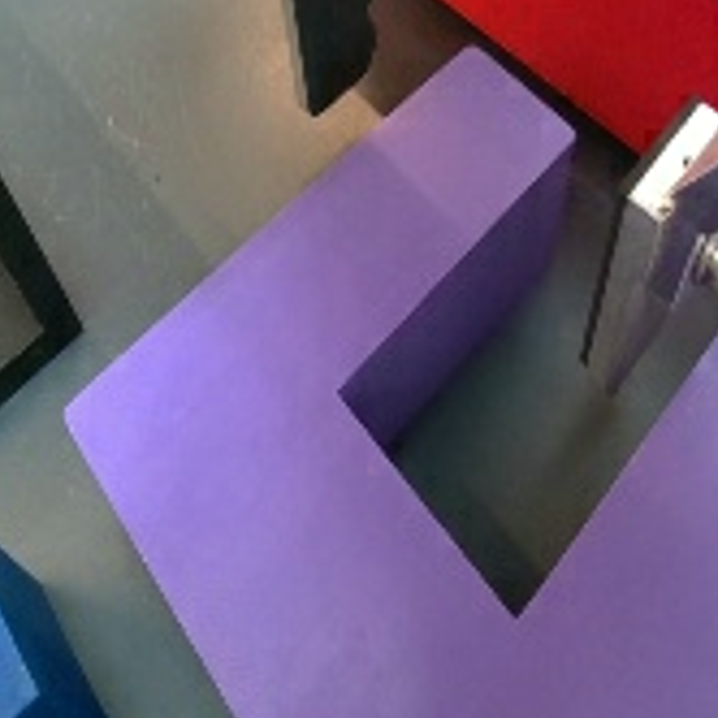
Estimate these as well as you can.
[request] So how far away from us is pixel (586, 477) in this picture?
a. 1333mm
b. 289mm
c. 621mm
d. 135mm
[reply] d. 135mm
[request] Quick one: depth of pixel (650, 10)?
a. 78mm
b. 142mm
[reply] b. 142mm
[request] Give me the range from the camera to pixel (183, 361).
a. 118mm
b. 78mm
c. 52mm
d. 178mm
[reply] a. 118mm
[request] Tell me if pixel (499, 283) is nearer to the camera than 330mm.
a. Yes
b. No
[reply] a. Yes
[request] Do you think pixel (36, 58) or pixel (183, 573) is closer to the camera?
a. pixel (36, 58)
b. pixel (183, 573)
[reply] b. pixel (183, 573)
